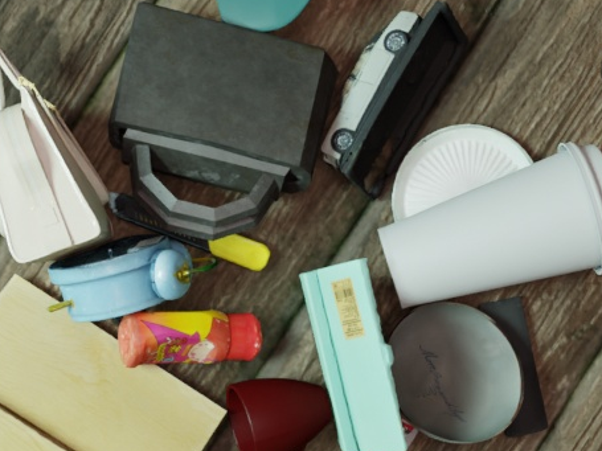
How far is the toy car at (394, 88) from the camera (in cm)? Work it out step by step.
Edges: (445, 2), (342, 175)
Real span across the line of sight ≈ 19.9 cm
Span in pixels = √((445 − 342)² + (175 − 2)²) = 201 px
Focal length ≈ 1210 px
Distance from the camera = focal length × real span / span in pixels = 1210 × 19.9 / 201 = 119.8 cm
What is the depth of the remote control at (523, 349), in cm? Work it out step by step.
Edges: (502, 298), (530, 434)
Real span across the line of sight ≈ 14.2 cm
Span in pixels = √((530 − 502)² + (434 − 298)²) = 139 px
Distance from the camera = focal length × real span / span in pixels = 1210 × 14.2 / 139 = 123.6 cm
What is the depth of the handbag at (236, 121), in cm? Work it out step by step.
Edges: (243, 28), (189, 235)
Real span across the line of sight ≈ 20.6 cm
Span in pixels = √((243 − 189)² + (235 − 28)²) = 214 px
Distance from the camera = focal length × real span / span in pixels = 1210 × 20.6 / 214 = 116.5 cm
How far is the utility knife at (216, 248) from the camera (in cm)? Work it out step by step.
Edges: (107, 202), (269, 261)
Real span across the line of sight ≈ 17.1 cm
Span in pixels = √((269 − 107)² + (261 − 202)²) = 172 px
Distance from the camera = focal length × real span / span in pixels = 1210 × 17.1 / 172 = 120.3 cm
